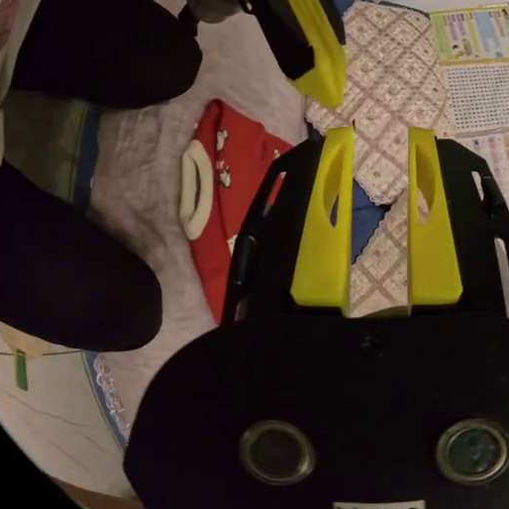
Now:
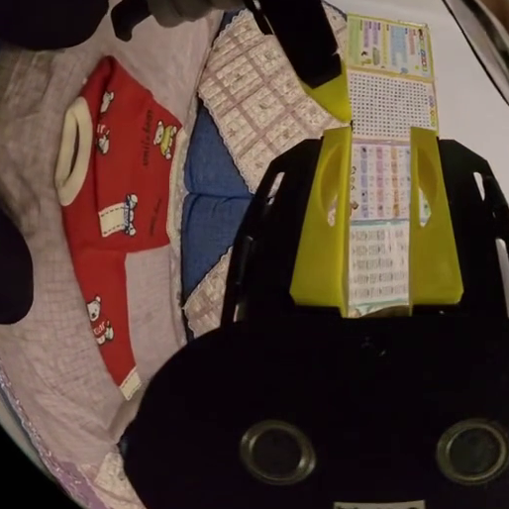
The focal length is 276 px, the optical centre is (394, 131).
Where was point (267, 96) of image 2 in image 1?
[372, 107]
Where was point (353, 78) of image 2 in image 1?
[450, 74]
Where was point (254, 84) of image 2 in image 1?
[357, 99]
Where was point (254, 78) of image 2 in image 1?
[355, 93]
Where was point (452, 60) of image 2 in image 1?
out of view
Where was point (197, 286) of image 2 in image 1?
hidden
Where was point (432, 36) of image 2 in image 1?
out of view
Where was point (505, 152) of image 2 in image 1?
out of view
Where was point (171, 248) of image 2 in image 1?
hidden
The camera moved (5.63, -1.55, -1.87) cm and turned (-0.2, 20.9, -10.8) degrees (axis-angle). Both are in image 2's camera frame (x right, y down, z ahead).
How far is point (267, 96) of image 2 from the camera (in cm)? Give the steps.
Match in image 1: (372, 107)
Lens distortion: too large to triangulate
Estimated depth ≈ 114.5 cm
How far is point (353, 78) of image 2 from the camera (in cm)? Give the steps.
Match in image 1: (450, 74)
Lens distortion: small
Corrected for the turn = (450, 74) rotated by (0.2, -20.9, 10.8) degrees = (358, 76)
Shift in x = 358 - 353 = 5 px, too small to triangulate
Estimated depth ≈ 188.1 cm
